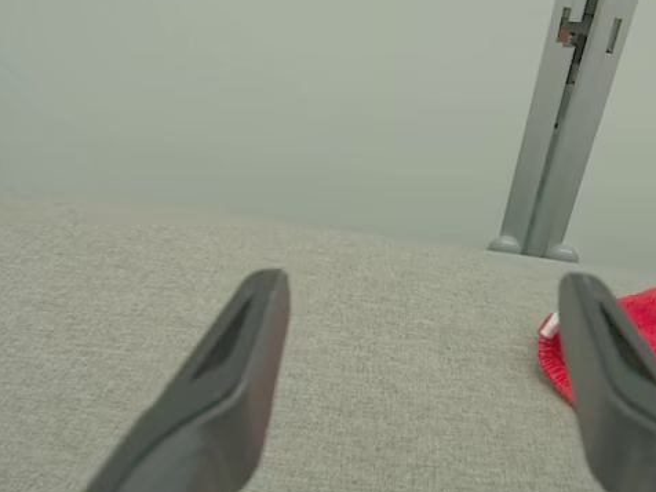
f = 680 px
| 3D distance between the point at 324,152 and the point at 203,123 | 13.5 cm |
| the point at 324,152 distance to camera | 75.2 cm |
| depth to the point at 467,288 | 39.9 cm |
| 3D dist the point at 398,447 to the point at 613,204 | 57.2 cm |
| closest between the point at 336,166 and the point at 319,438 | The point at 319,438 |
